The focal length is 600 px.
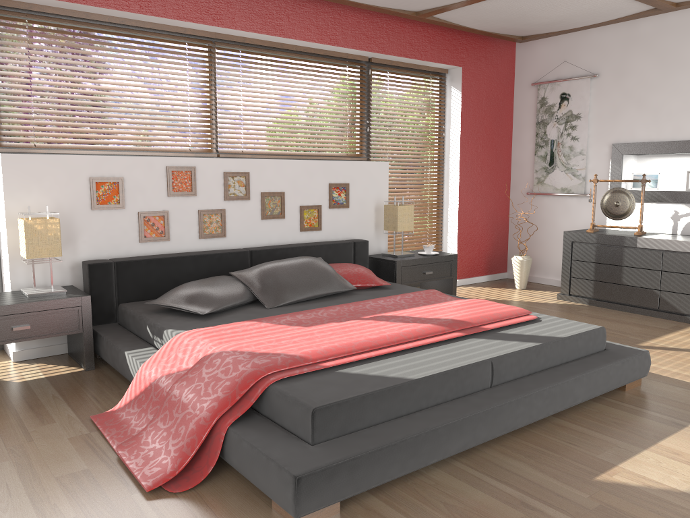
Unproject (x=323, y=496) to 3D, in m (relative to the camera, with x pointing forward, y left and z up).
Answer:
(1.85, 0.07, -0.73)

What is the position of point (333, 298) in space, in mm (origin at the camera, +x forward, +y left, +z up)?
(3792, 75, -250)

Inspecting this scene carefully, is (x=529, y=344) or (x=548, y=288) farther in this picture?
(x=548, y=288)

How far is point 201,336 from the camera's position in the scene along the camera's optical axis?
9.12 feet

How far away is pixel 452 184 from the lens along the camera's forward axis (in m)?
5.87

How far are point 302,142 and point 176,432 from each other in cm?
316

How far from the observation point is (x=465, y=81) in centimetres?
570

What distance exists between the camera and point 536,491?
2.06 meters

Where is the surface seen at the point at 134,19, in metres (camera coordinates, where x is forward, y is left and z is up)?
(3.95, 1.39, 1.58)

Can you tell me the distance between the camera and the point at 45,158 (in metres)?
3.49

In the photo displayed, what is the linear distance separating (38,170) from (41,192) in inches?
4.9

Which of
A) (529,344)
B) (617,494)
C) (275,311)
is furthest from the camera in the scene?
(275,311)

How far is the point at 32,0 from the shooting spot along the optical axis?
11.5 feet

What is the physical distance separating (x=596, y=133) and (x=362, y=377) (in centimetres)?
421

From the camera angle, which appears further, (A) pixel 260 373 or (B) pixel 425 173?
(B) pixel 425 173

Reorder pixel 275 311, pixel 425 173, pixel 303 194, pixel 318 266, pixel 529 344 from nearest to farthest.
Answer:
pixel 529 344 → pixel 275 311 → pixel 318 266 → pixel 303 194 → pixel 425 173

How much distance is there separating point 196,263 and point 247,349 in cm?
157

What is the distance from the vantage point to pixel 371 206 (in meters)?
5.03

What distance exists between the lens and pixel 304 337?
2680 millimetres

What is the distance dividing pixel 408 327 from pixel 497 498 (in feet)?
3.23

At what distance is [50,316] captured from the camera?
3.19m

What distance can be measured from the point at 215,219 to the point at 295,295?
958mm

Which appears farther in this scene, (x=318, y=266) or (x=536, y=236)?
(x=536, y=236)
